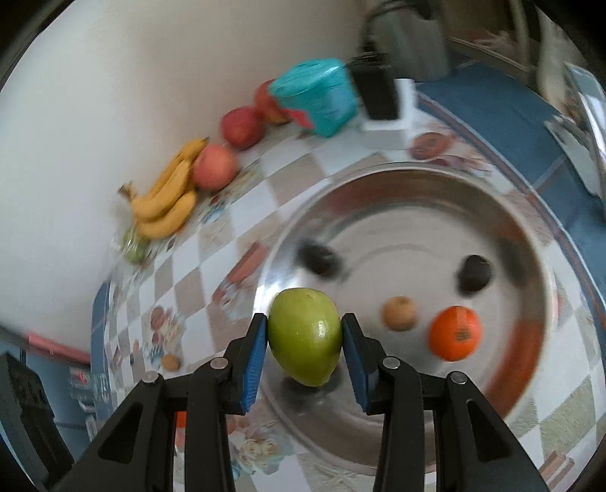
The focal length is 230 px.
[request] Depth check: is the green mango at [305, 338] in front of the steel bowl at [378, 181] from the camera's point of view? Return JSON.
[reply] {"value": true}
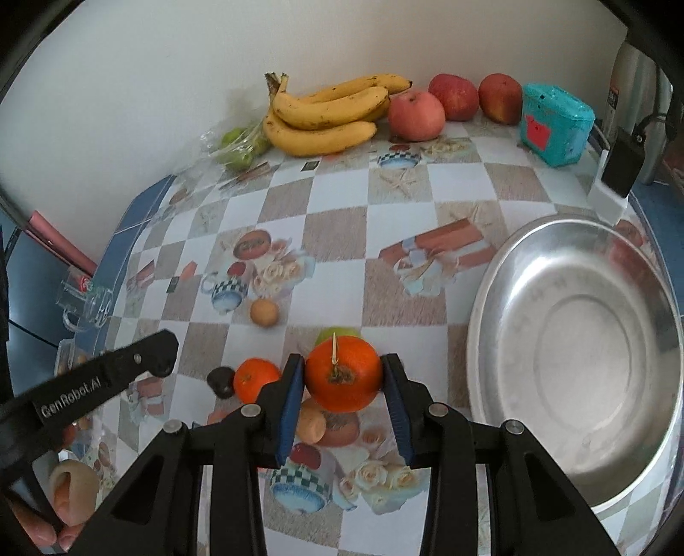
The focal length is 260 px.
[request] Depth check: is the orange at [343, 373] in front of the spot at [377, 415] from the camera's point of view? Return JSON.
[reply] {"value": true}
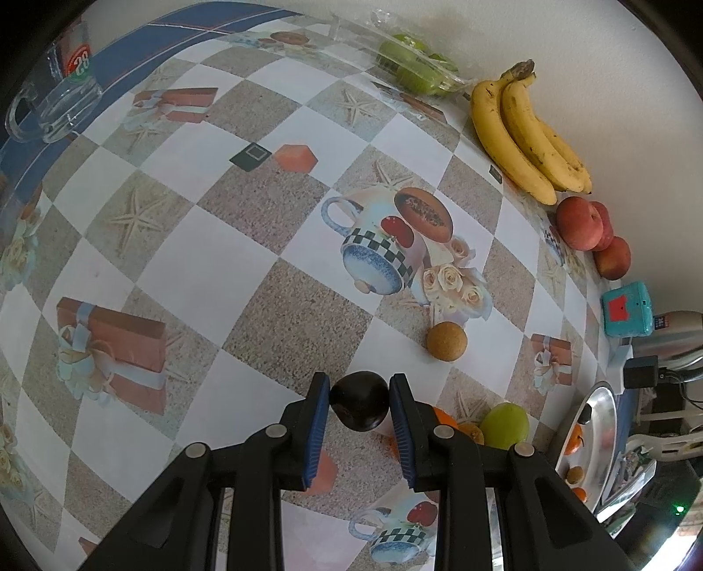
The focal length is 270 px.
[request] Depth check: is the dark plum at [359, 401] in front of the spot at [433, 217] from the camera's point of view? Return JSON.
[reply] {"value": true}
